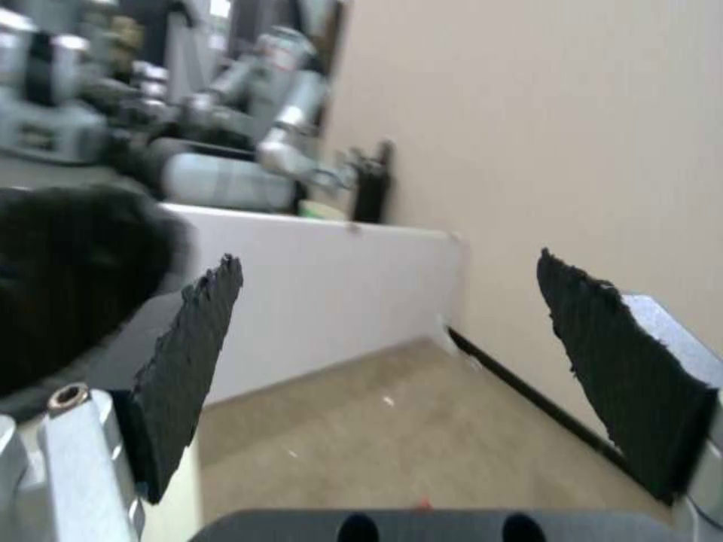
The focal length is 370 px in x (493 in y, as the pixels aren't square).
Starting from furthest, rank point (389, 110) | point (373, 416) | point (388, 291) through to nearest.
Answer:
point (389, 110), point (388, 291), point (373, 416)

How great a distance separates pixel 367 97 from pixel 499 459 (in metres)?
1.624

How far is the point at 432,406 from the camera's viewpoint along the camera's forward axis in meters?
1.345

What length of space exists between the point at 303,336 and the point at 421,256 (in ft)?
2.145

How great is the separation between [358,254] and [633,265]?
1.048 metres

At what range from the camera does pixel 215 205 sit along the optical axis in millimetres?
1409

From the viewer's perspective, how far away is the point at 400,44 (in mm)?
2007

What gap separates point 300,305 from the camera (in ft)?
3.744

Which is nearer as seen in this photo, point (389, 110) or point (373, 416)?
point (373, 416)

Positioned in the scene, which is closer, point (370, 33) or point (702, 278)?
point (702, 278)

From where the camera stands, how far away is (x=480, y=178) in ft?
5.735

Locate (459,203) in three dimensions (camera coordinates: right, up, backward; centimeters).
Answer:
(48.3, 25.6, -182.2)

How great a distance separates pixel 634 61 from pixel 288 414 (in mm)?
1558

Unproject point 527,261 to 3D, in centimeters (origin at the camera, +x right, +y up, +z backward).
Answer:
(73.6, 3.5, -162.3)

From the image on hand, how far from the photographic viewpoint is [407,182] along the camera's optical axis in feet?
6.612

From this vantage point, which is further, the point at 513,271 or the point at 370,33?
the point at 370,33

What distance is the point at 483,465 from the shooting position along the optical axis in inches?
45.69

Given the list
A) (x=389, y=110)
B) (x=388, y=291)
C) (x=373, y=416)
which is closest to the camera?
(x=373, y=416)

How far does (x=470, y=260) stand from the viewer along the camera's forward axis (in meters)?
1.794

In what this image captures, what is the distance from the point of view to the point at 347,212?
6.757 feet

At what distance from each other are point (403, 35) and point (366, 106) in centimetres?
35.5

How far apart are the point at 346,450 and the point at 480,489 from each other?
403mm

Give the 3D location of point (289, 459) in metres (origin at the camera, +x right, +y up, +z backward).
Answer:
(-0.186, -0.363, -0.945)
